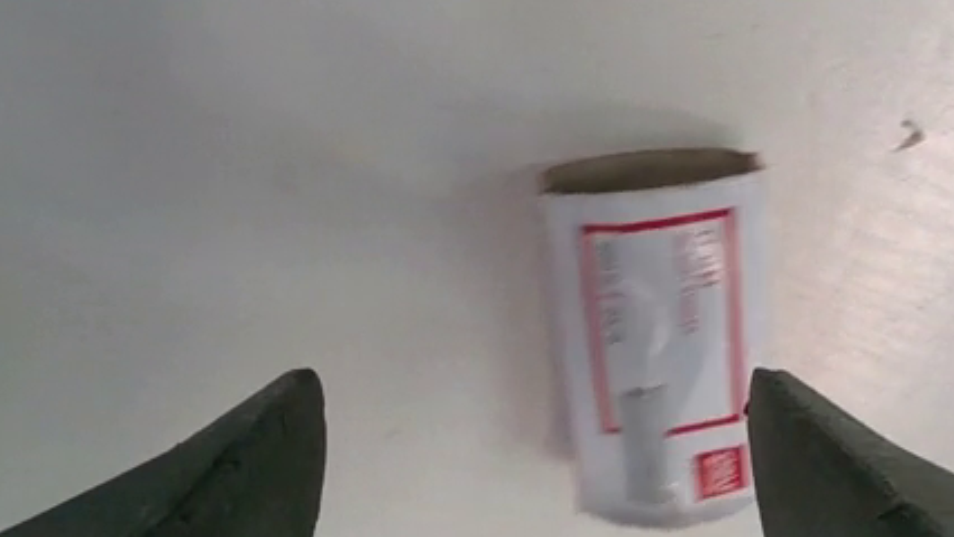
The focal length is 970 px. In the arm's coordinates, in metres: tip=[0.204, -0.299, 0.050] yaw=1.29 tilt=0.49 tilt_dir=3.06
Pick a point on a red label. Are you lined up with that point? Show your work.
Red label: pixel (722, 462)
Spot straight below the gripper: (551, 324)
Gap right in the picture ~ 0.032 m
Gap up in the picture ~ -0.027 m
Picture right, in the arm's axes = (cos(yaw), sin(yaw)) = (cos(1.29), sin(1.29)) = (0.277, 0.961)
Picture up, in the arm's axes = (-sin(yaw), cos(yaw)) = (-0.961, 0.277)
Move = gap right * picture right + gap up * picture up = 0.032 * (0.277, 0.961) + (-0.027) * (-0.961, 0.277) = (0.035, 0.023) m
New position = tip + move = (0.204, -0.299) + (0.035, 0.023) = (0.239, -0.276) m
Distance to move = sqrt(0.035**2 + 0.023**2) = 0.042 m
Lined up (within 0.02 m)? 0.042 >= 0.02, so no
